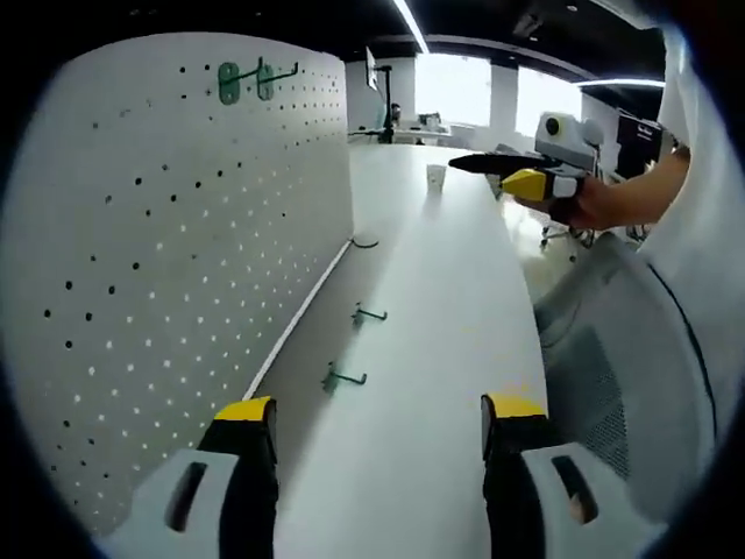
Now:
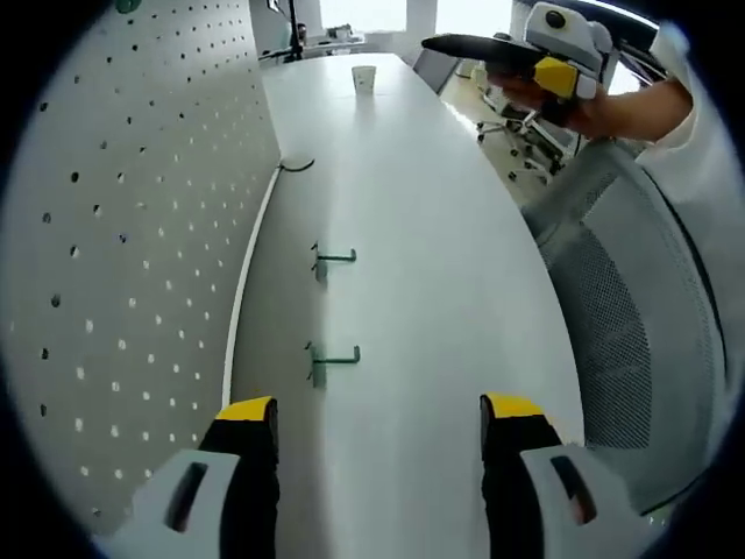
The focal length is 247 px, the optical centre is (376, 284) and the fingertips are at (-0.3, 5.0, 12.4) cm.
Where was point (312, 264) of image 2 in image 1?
[353, 314]
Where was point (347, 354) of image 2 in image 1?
[356, 377]
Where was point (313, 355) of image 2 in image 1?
[332, 369]
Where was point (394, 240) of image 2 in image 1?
[419, 311]
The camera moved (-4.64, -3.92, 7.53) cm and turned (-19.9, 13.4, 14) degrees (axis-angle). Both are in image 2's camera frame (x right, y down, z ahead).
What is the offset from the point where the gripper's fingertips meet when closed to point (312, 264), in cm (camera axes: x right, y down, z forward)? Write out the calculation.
Same point in image 1: (353, 314)
Lens distortion: small
With the camera's turn undone = (353, 314) rotated by (19.9, -13.4, -14) degrees = (289, 239)
Parallax in y = 239 - 264 = -25 px
Pixels from centre = 239 - 284 = -45 px
Depth = (focal length * move down - pixels from centre * move ahead) / parallax = (247 * (-3.92) - (-45) * 7.53) / (-25) = (-968.24 - (-338.85)) / (-25) = -629.39 / (-25) = 25.2 cm
Right of the camera ≈ -6.7 cm
Down from the camera ≈ -2.0 cm
Offset = (right, down, depth) - fingertips = (-6.7, -2.0, 25.2) - (-0.3, 5.0, 12.4) = (-6.4, -7.0, 12.8) cm
If I closed now, would that point be between the fingertips? no
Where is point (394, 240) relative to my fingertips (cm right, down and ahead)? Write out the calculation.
Same point in image 1: (419, 311)
Lens distortion: small
With the camera's turn undone = (419, 311) rotated by (19.9, -13.4, -14) degrees = (356, 220)
Parallax in x = 356 - 394 = -38 px
Pixels from centre = 356 - 376 = -20 px
Depth = (focal length * move right - pixels from centre * move ahead) / parallax = (247 * (-4.64) - (-20) * 7.53) / (-38) = (-1146.08 - (-150.6)) / (-38) = -995.48 / (-38) = 26.2 cm
Right of the camera = (x - centre x) * depth / focal length = (394 - 376) * 26.2 / 247 = 1.9 cm
Down from the camera = (y - centre y) * depth / focal length = (240 - 284) * 26.2 / 247 = -4.7 cm
Offset = (right, down, depth) - fingertips = (1.9, -4.7, 26.2) - (-0.3, 5.0, 12.4) = (2.2, -9.7, 13.8) cm
If I closed now, would that point be between the fingertips? no
